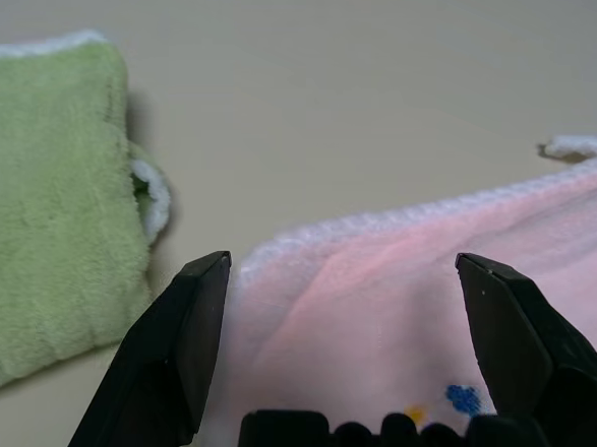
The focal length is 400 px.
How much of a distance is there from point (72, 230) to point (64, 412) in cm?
6.4

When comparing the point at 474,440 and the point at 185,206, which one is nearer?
the point at 474,440

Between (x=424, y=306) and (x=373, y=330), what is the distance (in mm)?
25

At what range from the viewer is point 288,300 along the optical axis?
158mm

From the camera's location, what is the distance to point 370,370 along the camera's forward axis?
14.9 cm

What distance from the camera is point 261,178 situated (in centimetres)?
20.9

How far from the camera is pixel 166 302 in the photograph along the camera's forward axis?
90 mm

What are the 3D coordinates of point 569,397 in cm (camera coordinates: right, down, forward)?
(4.8, 3.1, 7.0)

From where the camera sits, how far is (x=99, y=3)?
0.313m

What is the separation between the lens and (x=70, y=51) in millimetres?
192

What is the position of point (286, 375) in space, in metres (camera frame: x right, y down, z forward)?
(-0.005, 0.056, 0.146)

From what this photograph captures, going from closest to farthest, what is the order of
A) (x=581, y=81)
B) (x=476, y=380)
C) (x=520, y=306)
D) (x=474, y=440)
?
(x=474, y=440)
(x=520, y=306)
(x=476, y=380)
(x=581, y=81)

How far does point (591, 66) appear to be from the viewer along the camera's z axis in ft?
0.932

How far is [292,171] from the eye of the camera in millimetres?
212

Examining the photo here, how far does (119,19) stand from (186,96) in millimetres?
110

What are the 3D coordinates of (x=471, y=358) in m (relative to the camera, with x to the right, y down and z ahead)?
(0.065, 0.051, 0.148)

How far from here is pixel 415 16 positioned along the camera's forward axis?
31.8 centimetres

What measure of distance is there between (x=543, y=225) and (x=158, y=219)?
0.174 metres

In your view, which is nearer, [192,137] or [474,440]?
[474,440]

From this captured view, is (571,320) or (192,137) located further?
(192,137)

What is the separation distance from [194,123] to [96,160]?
0.089 m

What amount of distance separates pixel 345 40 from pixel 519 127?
13.6 cm

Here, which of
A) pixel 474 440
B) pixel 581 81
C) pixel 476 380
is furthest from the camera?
pixel 581 81
